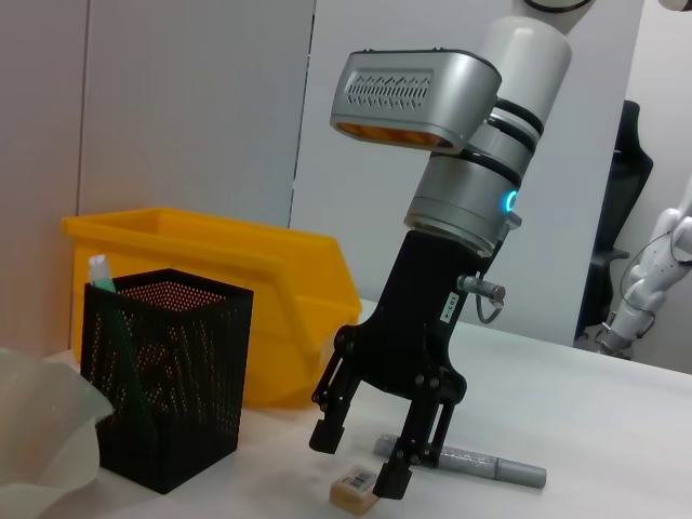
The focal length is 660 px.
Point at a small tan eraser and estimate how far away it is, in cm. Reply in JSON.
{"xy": [354, 490], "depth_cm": 38.7}
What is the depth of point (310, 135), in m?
0.905
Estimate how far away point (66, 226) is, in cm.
51.1
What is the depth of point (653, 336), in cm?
259.9
